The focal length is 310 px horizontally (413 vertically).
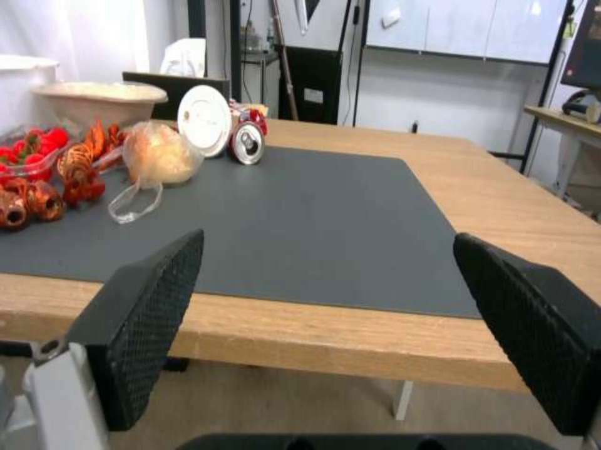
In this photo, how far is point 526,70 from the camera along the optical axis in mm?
2669

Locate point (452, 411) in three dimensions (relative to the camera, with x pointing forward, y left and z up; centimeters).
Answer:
(109.2, -54.1, -49.9)

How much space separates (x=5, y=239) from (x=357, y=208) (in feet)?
1.248

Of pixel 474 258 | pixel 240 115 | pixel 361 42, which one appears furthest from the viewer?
pixel 361 42

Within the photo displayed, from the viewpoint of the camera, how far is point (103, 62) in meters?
0.756

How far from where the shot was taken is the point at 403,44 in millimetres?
2355

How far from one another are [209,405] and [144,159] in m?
0.854

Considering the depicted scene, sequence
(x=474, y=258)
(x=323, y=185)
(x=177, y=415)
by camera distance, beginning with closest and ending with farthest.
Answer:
(x=474, y=258) → (x=323, y=185) → (x=177, y=415)

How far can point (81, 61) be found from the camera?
769mm

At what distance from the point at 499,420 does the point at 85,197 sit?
1.312 meters

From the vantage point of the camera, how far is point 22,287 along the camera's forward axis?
24.7cm

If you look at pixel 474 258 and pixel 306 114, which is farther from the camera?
pixel 306 114

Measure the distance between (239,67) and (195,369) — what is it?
3.282 ft

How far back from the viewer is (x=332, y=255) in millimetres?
310

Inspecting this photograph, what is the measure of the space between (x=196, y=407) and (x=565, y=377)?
1137 mm

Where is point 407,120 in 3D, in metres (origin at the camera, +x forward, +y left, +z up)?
(2.865, -0.998, 0.758)

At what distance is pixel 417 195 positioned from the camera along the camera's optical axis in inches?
17.80

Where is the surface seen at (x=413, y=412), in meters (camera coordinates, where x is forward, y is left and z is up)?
(1.077, -0.395, -0.495)

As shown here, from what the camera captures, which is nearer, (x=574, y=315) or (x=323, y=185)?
(x=574, y=315)

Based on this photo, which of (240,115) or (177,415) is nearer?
(240,115)

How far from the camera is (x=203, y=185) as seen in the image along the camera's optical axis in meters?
0.431

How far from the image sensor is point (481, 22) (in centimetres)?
228.1

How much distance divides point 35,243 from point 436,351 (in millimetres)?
369
